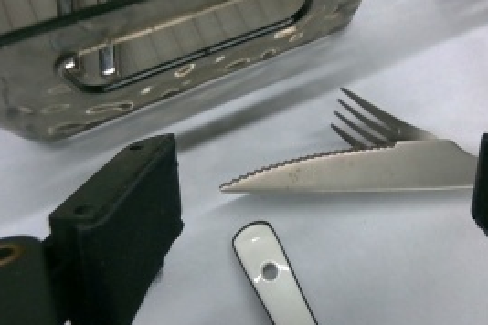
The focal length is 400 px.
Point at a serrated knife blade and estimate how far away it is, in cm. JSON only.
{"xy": [348, 170], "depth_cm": 15.6}
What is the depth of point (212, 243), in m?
0.158
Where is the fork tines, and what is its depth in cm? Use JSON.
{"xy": [371, 123], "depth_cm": 17.8}
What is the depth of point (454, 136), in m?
0.183
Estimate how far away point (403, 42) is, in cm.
19.2
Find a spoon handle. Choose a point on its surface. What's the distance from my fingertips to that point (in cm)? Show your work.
Where the fingertips would meet: pixel (329, 154), depth ~ 11.4 cm
Spoon handle: pixel (275, 283), depth ~ 15.6 cm
Ahead = object depth - fingertip depth = 15.6 - 11.4 = 4.2 cm
Right of the fingertips ~ -1.8 cm
Down from the fingertips ~ 5.4 cm
Straight-line distance = sqrt(ahead**2 + right**2 + down**2) = sqrt(4.2**2 + (-1.8)**2 + 5.4**2) = 7.1 cm
